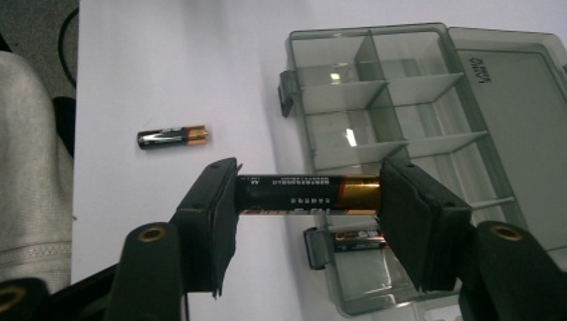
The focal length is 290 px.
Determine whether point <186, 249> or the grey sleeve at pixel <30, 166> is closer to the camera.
point <186, 249>
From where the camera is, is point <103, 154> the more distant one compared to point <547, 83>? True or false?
false
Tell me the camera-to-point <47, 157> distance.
~23.9 cm
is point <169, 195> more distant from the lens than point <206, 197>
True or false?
true
